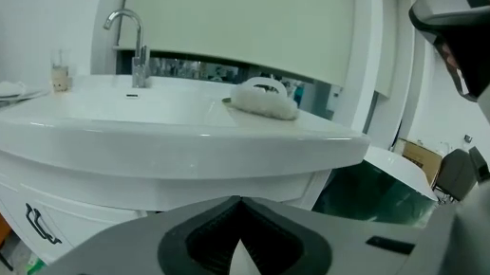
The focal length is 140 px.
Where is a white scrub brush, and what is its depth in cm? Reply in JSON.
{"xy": [263, 100], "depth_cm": 34.0}
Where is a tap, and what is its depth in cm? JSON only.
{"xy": [139, 67], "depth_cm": 40.1}
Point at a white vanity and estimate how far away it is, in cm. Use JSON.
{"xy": [152, 155], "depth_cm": 11.4}
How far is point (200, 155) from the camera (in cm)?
12.6
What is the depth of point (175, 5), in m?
0.556
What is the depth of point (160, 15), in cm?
55.7
